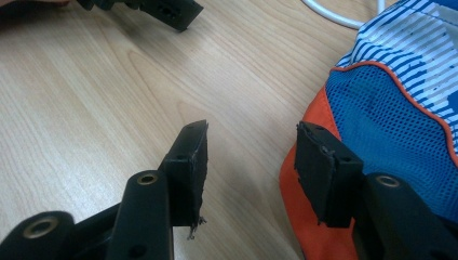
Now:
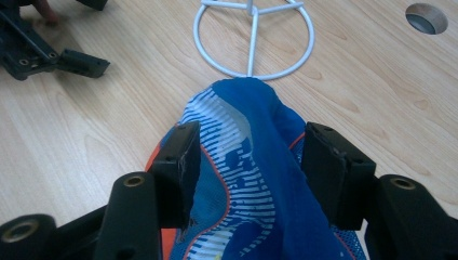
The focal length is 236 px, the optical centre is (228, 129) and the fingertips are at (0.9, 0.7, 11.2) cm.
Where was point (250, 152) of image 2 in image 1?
out of view
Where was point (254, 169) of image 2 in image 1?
out of view
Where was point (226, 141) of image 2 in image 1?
[437, 79]
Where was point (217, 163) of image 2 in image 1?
[433, 111]
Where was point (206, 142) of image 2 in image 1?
[408, 82]
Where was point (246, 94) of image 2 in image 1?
out of view
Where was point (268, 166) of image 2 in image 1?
out of view
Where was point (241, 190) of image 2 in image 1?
out of view
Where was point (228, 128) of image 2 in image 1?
[435, 61]
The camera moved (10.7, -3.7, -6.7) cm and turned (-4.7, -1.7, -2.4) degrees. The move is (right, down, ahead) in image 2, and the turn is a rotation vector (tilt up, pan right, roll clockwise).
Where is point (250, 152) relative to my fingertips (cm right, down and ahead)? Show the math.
Same point in image 1: out of view, so can't triangulate
Depth ≈ 16.6 cm
Right of the camera = (x - centre x) · depth / focal length = (250 - 228) · 16.6 / 236 = 1.5 cm
Down from the camera = (y - centre y) · depth / focal length = (152 - 129) · 16.6 / 236 = 1.6 cm
Offset = (right, down, depth) - fingertips = (1.5, 1.6, 16.6) - (0.9, 0.7, 11.2) = (0.6, 0.9, 5.4) cm
If I closed now, would that point be between the fingertips? no
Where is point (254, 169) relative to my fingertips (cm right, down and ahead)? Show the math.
Same point in image 1: out of view, so can't triangulate
Depth ≈ 16.3 cm
Right of the camera = (x - centre x) · depth / focal length = (254 - 228) · 16.3 / 236 = 1.8 cm
Down from the camera = (y - centre y) · depth / focal length = (169 - 129) · 16.3 / 236 = 2.8 cm
Offset = (right, down, depth) - fingertips = (1.8, 2.8, 16.3) - (0.9, 0.7, 11.2) = (0.9, 2.1, 5.1) cm
If I closed now, would that point be between the fingertips? no
